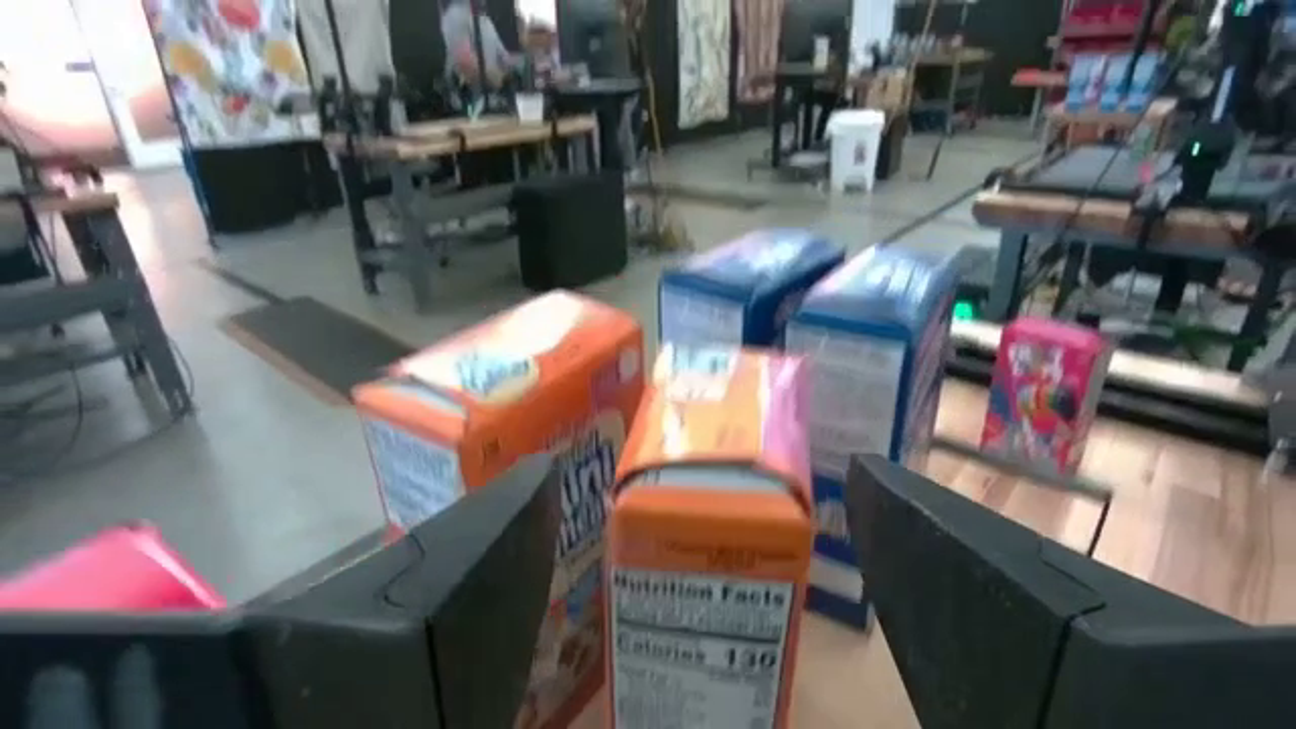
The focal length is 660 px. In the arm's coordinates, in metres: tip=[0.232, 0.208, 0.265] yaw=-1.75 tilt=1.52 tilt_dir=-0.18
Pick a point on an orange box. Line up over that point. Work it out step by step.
Orange box: pixel (713, 503)
Going straight down, the gripper lands at: (714, 557)
Gap right in the image ≈ 0.001 m
Gap up in the image ≈ 0.006 m
Image right, in the arm's axes = (cos(yaw), sin(yaw)) = (cos(-1.75), sin(-1.75)) = (-0.178, -0.984)
Image up, in the arm's axes = (-sin(yaw), cos(yaw)) = (0.984, -0.178)
Move = gap right × image right + gap up × image up = 0.001 × (-0.178, -0.984) + 0.006 × (0.984, -0.178) = (0.006, -0.002) m
Goal = tip + move = (0.232, 0.208) + (0.006, -0.002) = (0.238, 0.206) m
Length of the move = √(0.006² + (-0.002)²) = 0.006 m
Lined up to begin with (within 0.02 m)? 0.006 < 0.02, so yes
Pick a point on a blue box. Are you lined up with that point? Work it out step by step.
Blue box: pixel (871, 322)
Going straight down, the gripper lands at: (714, 557)
Gap right in the image ≈ 0.055 m
Gap up in the image ≈ 0.091 m
Image right, in the arm's axes = (cos(yaw), sin(yaw)) = (cos(-1.75), sin(-1.75)) = (-0.178, -0.984)
Image up, in the arm's axes = (-sin(yaw), cos(yaw)) = (0.984, -0.178)
Move = gap right × image right + gap up × image up = 0.055 × (-0.178, -0.984) + 0.091 × (0.984, -0.178) = (0.080, -0.070) m
Goal = tip + move = (0.232, 0.208) + (0.080, -0.070) = (0.312, 0.138) m
Length of the move = √(0.080² + (-0.070)²) = 0.106 m
Lined up (within 0.02 m)? 0.106 ≥ 0.02, so no
